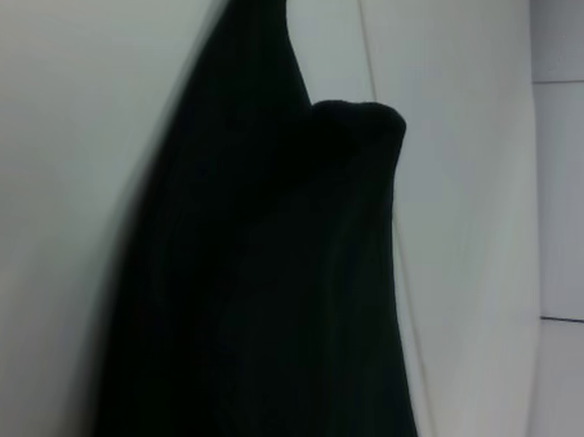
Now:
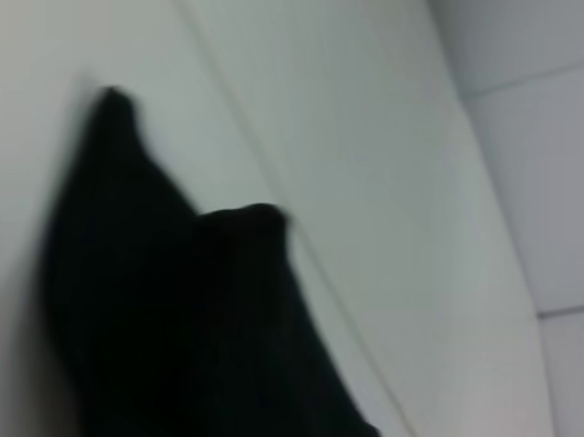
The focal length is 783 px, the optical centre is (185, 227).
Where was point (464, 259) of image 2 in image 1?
[497, 238]
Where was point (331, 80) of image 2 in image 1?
[436, 21]
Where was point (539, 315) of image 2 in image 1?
[542, 317]
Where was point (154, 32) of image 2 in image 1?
out of view
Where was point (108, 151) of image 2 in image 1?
[255, 10]
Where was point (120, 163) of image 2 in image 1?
[262, 24]
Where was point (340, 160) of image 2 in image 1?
[424, 101]
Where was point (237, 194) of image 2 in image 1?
[339, 96]
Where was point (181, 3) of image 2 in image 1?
out of view
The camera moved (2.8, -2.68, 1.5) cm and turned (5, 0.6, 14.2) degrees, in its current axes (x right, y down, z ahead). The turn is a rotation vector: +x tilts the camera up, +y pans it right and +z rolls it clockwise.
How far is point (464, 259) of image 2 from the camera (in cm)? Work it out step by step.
Same point in image 1: (497, 238)
Lens distortion: small
Without the rotation = (497, 238) rotated by (-5, -0.6, -14.2) degrees = (489, 230)
Disparity in y = 230 - 259 = -29 px
Pixels from centre = 230 - 227 = 3 px
Depth = (focal length * move down - pixels from centre * move ahead) / disparity = (783 * (-2.68) - 3 * 1.5) / (-29) = (-2098.44 - 4.5) / (-29) = -2102.94 / (-29) = 72.5 cm
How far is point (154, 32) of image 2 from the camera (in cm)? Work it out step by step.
Same point in image 1: out of view, so can't triangulate
Depth ≈ 28.7 cm
